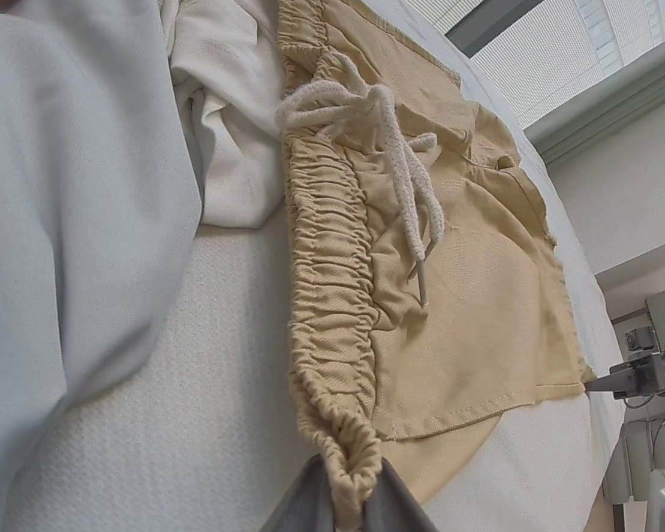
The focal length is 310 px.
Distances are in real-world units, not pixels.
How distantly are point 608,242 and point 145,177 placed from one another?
2249mm

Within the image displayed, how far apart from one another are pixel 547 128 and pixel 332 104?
1966 millimetres

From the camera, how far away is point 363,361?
0.092 metres

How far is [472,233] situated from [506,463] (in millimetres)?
172

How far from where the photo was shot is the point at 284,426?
96mm

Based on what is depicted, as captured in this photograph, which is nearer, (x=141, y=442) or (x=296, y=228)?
(x=141, y=442)

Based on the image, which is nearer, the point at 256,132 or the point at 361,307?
the point at 361,307

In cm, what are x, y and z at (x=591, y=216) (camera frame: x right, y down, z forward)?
(160.6, -34.6, 157.8)

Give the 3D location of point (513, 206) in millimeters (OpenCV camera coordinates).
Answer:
(202, -70, 317)

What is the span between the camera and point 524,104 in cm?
144.9

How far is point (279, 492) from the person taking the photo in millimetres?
84

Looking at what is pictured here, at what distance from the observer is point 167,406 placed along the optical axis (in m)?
0.078

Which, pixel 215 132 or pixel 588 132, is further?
pixel 588 132

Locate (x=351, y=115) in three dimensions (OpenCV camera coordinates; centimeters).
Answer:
(0.8, -6.4, 12.6)

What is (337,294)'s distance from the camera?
0.321 ft

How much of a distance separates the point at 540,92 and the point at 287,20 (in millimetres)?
1860

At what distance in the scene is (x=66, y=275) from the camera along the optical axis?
59mm

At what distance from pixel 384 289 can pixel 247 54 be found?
0.396 ft

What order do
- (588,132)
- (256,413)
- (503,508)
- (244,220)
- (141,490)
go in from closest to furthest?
(141,490), (256,413), (244,220), (503,508), (588,132)

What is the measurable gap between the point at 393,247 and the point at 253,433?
82 millimetres

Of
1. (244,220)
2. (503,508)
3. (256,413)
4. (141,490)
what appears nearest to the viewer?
(141,490)

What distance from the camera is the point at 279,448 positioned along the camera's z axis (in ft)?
0.299

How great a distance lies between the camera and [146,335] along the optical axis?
0.076m
